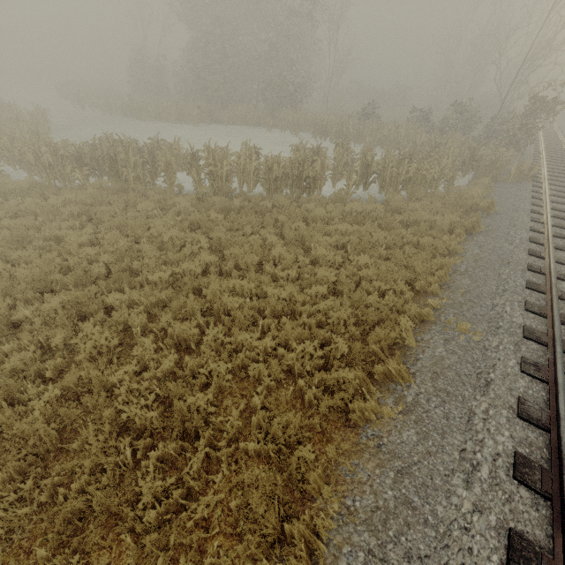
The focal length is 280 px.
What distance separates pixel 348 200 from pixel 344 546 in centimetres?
1205

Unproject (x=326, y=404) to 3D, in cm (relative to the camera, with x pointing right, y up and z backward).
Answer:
(74, -208, -481)

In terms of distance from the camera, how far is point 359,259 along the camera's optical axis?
791 centimetres

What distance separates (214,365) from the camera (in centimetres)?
501

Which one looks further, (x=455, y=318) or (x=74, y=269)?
(x=74, y=269)

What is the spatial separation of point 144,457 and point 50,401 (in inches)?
69.6

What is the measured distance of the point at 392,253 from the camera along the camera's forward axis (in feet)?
27.9

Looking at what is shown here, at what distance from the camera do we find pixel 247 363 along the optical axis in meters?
5.50

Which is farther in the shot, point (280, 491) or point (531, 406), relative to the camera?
point (531, 406)

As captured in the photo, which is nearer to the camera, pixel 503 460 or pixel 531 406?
pixel 503 460

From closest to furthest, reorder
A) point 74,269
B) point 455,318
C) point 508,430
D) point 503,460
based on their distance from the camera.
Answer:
point 503,460, point 508,430, point 455,318, point 74,269

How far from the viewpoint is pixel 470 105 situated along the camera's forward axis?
2195 centimetres

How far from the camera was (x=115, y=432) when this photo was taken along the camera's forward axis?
14.1 ft

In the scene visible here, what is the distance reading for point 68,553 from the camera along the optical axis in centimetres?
326

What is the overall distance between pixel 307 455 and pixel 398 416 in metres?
1.63

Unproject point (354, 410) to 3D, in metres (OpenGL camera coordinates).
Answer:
(1.21, -2.15, -4.73)

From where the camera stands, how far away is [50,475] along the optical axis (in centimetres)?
407

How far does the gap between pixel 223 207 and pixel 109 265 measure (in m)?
4.66

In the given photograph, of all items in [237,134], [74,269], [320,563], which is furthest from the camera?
[237,134]

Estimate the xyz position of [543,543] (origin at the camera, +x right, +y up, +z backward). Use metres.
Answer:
(2.95, -2.95, -3.20)

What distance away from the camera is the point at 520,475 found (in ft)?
12.1

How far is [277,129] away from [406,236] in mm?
22381
